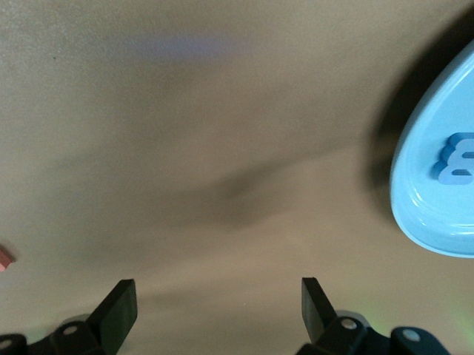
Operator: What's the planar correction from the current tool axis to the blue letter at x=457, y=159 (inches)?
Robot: 5.8 inches to the right; 2.7 inches up.
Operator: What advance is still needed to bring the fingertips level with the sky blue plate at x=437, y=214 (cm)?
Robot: Approximately 4.8 centimetres.
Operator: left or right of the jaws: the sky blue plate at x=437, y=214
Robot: Right.
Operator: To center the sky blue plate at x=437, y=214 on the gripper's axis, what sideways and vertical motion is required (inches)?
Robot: 6.2 inches to the right; 1.1 inches up.
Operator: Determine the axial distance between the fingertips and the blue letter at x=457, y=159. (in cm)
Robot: Approximately 2.1 centimetres.
